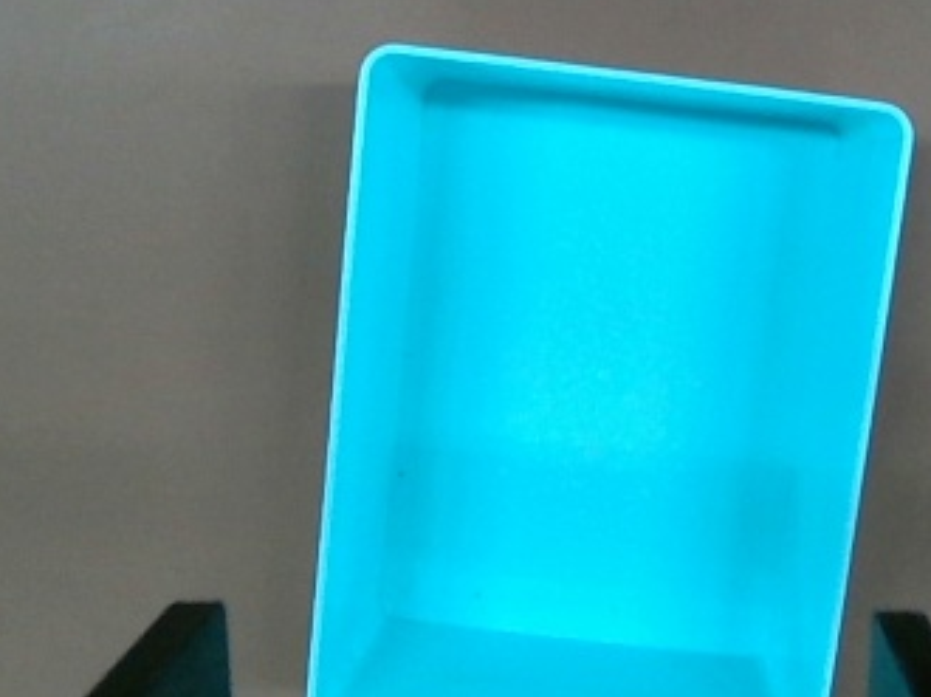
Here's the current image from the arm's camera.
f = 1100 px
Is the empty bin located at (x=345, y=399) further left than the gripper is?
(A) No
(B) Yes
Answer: B
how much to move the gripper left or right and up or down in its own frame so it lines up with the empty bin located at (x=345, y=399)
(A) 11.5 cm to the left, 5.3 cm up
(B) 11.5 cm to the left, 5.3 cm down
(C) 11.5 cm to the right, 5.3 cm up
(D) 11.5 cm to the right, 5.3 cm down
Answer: B
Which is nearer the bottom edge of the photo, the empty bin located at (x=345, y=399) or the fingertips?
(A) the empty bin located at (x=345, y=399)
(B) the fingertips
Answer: B
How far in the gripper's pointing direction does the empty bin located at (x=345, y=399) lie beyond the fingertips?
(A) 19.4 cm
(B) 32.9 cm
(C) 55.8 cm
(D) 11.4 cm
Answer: B
